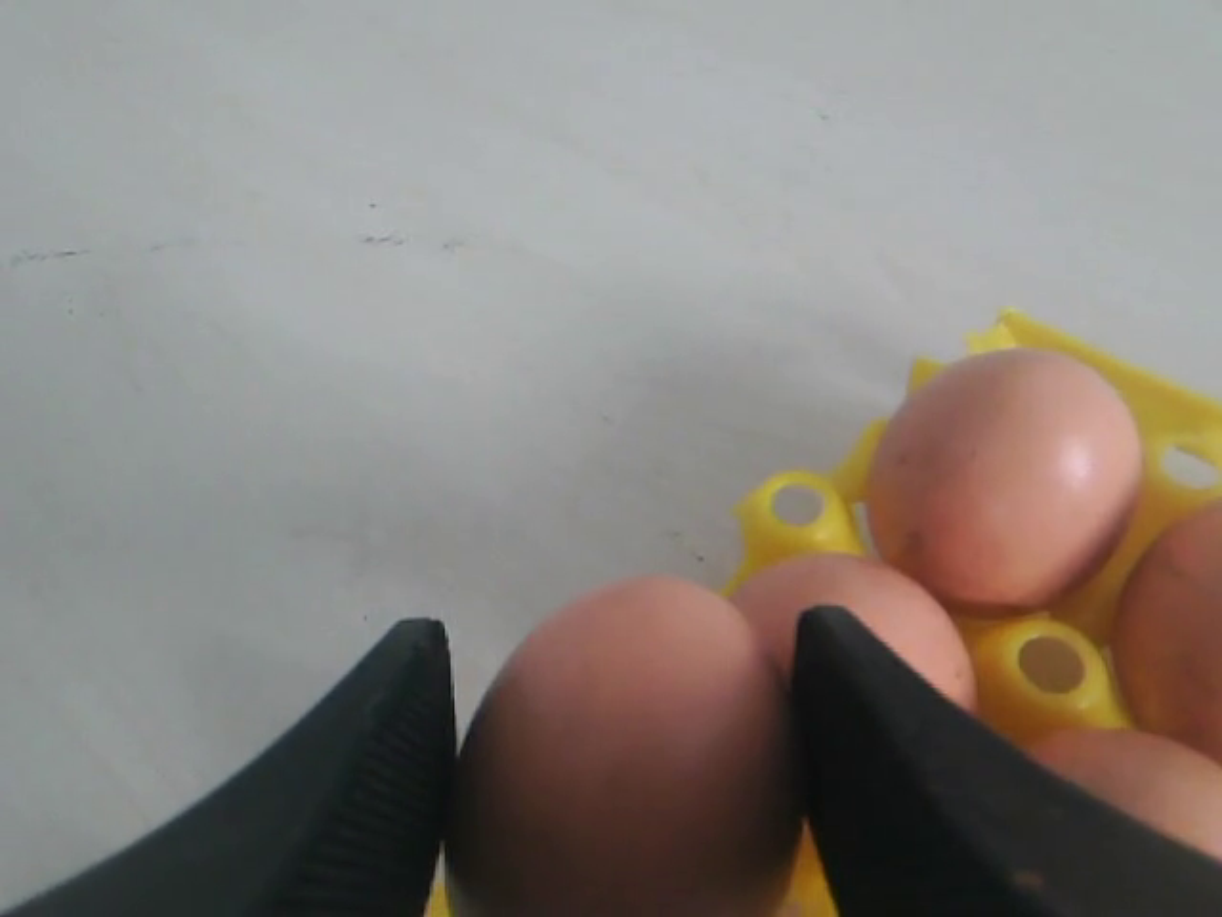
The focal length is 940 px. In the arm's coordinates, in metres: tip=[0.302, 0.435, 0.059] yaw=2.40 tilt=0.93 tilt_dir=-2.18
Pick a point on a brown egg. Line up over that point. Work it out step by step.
Brown egg: pixel (623, 767)
Spot straight below the gripper: (620, 684)
Gap right in the picture ≈ 0.002 m
Gap up in the picture ≈ -0.014 m
Picture right, in the arm's axes = (cos(yaw), sin(yaw)) = (cos(2.40), sin(2.40)) = (-0.737, 0.675)
Picture up, in the arm's axes = (-sin(yaw), cos(yaw)) = (-0.675, -0.737)
Move = gap right × picture right + gap up × picture up = 0.002 × (-0.737, 0.675) + (-0.014) × (-0.675, -0.737) = (0.008, 0.012) m
Goal = tip + move = (0.302, 0.435) + (0.008, 0.012) = (0.310, 0.447) m
Distance to move = √(0.008² + 0.012²) = 0.014 m
Lined up already (within 0.02 m)? 0.014 < 0.02, so yes
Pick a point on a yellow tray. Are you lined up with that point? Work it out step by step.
Yellow tray: pixel (795, 514)
Spot straight below the gripper: (620, 684)
Gap right in the picture ≈ 0.027 m
Gap up in the picture ≈ 0.043 m
Picture right, in the arm's axes = (cos(yaw), sin(yaw)) = (cos(2.40), sin(2.40)) = (-0.737, 0.675)
Picture up, in the arm's axes = (-sin(yaw), cos(yaw)) = (-0.675, -0.737)
Move = gap right × picture right + gap up × picture up = 0.027 × (-0.737, 0.675) + 0.043 × (-0.675, -0.737) = (-0.049, -0.013) m
Goal = tip + move = (0.302, 0.435) + (-0.049, -0.013) = (0.253, 0.422) m
Distance to move = √((-0.049)² + (-0.013)²) = 0.051 m
Lined up (within 0.02 m)? 0.051 ≥ 0.02, so no
